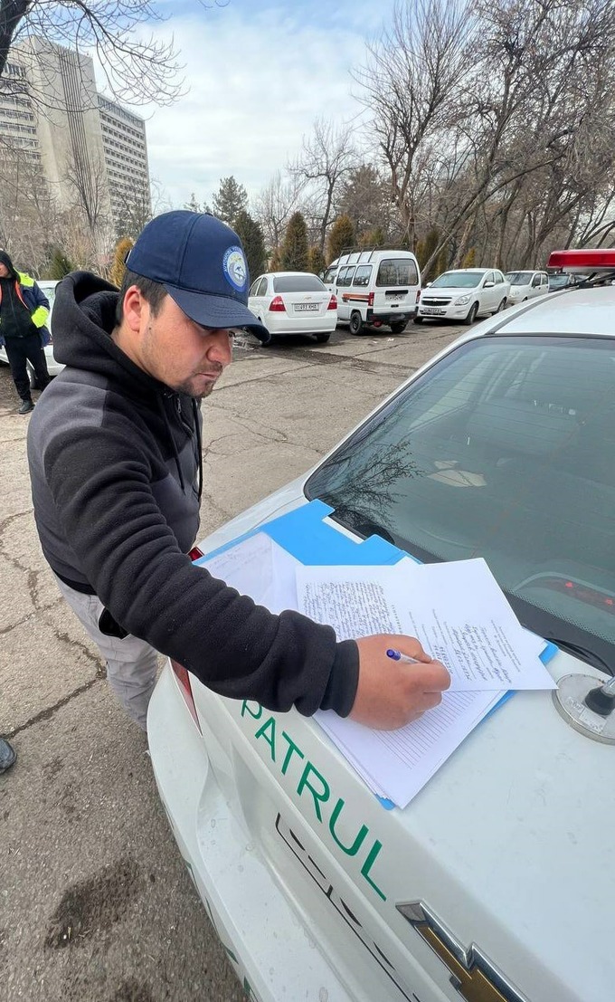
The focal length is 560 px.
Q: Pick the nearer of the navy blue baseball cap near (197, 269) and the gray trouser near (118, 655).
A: navy blue baseball cap
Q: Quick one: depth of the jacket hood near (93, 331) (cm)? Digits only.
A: 88.0
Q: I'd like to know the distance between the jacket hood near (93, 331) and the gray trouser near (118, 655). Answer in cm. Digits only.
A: 70.5
